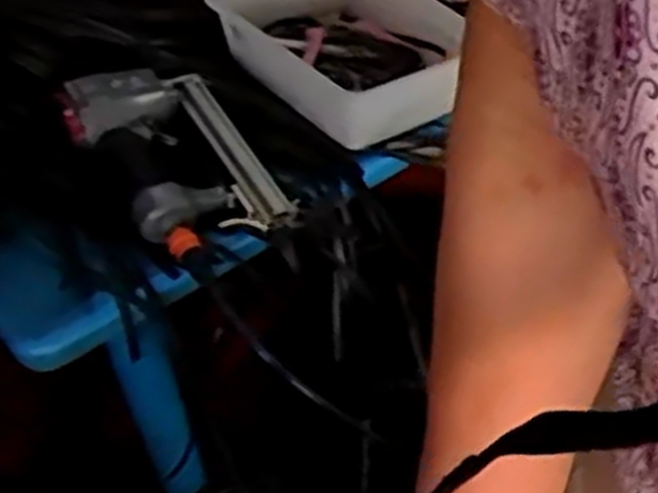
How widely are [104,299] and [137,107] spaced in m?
0.208

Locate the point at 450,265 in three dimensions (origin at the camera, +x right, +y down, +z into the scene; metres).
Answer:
(0.046, 0.007, 0.366)

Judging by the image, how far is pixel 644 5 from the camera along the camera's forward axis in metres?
0.155

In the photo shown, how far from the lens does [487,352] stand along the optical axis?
1.178ft

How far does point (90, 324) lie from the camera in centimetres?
90.9

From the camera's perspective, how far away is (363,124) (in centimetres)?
102.2

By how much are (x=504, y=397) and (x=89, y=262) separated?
2.048 feet

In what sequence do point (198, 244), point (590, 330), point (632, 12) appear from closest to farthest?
point (632, 12) < point (590, 330) < point (198, 244)

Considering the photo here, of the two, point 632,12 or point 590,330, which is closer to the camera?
point 632,12

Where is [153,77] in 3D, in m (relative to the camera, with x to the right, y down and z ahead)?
(-0.173, -0.169, 1.008)

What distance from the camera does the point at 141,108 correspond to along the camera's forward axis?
1.004m

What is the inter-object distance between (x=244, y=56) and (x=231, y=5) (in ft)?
0.185

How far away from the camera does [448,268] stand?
0.367 meters

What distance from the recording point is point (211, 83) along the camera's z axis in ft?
3.388

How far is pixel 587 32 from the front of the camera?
7.79 inches

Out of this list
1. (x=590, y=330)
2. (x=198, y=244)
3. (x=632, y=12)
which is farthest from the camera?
(x=198, y=244)

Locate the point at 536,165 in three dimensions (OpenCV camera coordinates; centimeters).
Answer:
(7.2, -2.8, 33.7)

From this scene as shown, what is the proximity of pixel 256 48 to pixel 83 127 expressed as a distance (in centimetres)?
21.0

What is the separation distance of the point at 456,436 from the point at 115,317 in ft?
1.976

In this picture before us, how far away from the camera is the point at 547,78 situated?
22.6 centimetres

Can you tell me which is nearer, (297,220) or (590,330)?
(590,330)

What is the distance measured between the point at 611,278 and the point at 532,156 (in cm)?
5.6

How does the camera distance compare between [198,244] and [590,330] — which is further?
[198,244]
